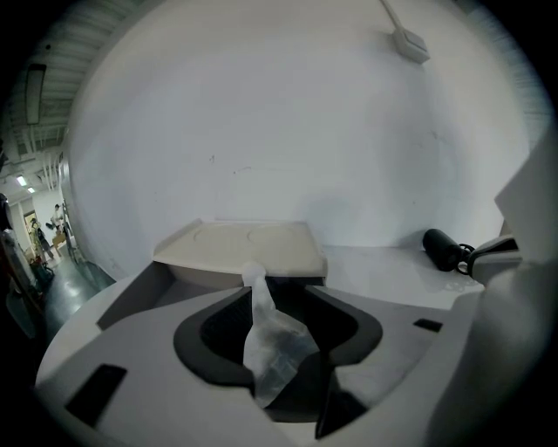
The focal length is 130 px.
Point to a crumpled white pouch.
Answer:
[275,345]

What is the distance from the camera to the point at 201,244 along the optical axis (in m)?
0.19

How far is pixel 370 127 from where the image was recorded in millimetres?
210

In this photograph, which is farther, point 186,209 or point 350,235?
point 186,209

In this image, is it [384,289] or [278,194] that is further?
[278,194]

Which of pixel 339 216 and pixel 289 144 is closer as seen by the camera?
pixel 289 144

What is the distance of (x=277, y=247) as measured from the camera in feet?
0.60

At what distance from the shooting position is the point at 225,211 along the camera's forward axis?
32.0cm

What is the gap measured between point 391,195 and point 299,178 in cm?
22.6

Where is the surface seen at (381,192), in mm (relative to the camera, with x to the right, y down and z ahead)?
(235, -71, 255)

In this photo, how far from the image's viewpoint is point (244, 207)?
31.0 cm

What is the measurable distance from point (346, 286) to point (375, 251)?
0.16m

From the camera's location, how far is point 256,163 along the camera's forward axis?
271mm

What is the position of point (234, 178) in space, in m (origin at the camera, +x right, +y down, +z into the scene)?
(-0.104, -0.104, 0.288)

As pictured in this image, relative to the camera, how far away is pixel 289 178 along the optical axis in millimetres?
274

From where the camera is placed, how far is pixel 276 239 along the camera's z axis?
0.20 m

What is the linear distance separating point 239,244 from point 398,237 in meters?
0.40

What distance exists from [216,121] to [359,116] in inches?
12.45
